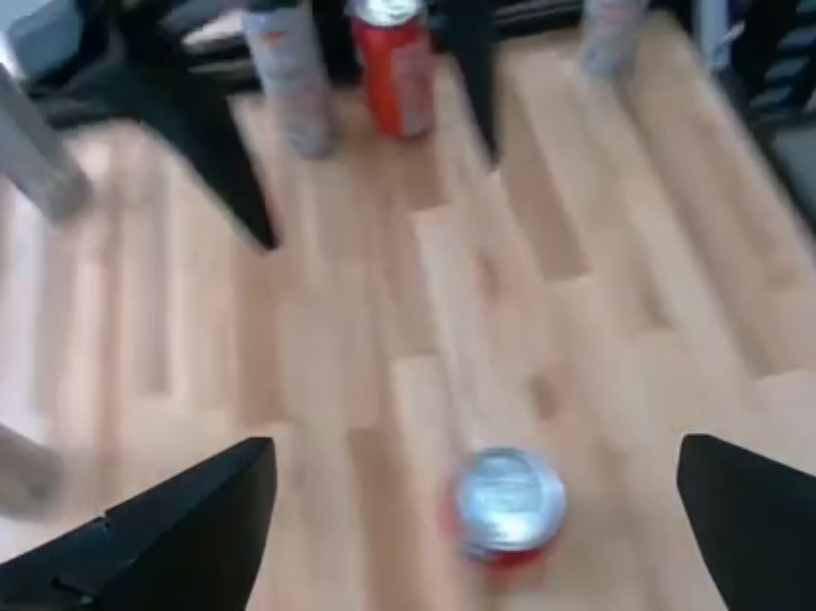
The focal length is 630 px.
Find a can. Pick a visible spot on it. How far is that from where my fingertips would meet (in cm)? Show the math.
Where the fingertips would meet: pixel (484, 467), depth ≈ 11.0 cm
Can: pixel (393, 71), depth ≈ 53.5 cm
Ahead = object depth - fingertip depth = 53.5 - 11.0 = 42.5 cm
Right of the fingertips ≈ -3.8 cm
Down from the fingertips ≈ -26.2 cm
Distance = √(ahead² + right² + down²) = √(42.5² + (-3.8)² + (-26.2)²) = 50.1 cm
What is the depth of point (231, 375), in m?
0.508
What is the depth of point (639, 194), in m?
0.558
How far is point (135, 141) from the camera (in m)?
0.639
